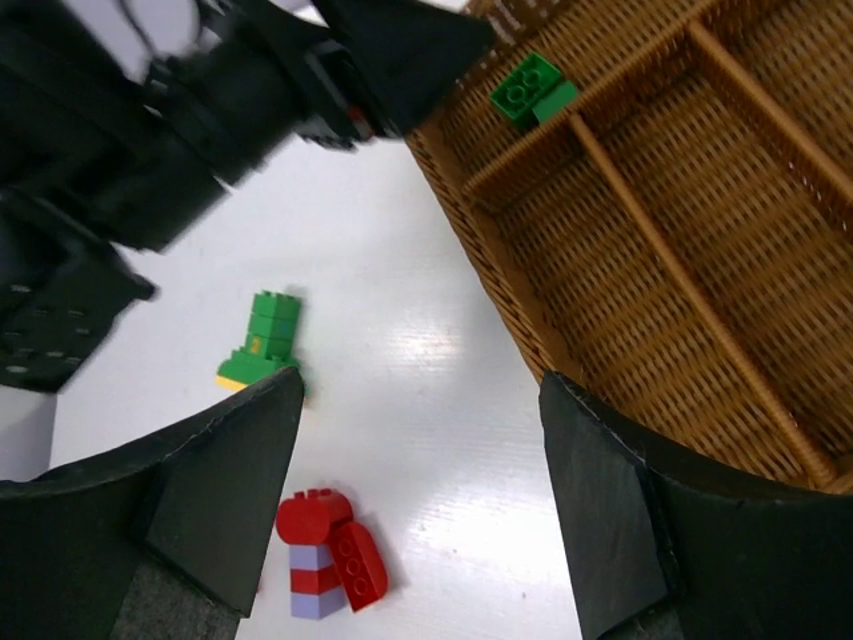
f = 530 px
If a person looks straight into the lens, is the red lego brick at pixel (360, 566) on their left side relative to the green brick at pixel (535, 76)?
No
A guess about which side of the green brick at pixel (535, 76) the red lego brick at pixel (360, 566) is on turned out incorrect. Which side was guessed, right or left?
Right
Hit the green lego at pixel (264, 354) from its right side, as seen in the image: would it move toward the picture's middle?
No
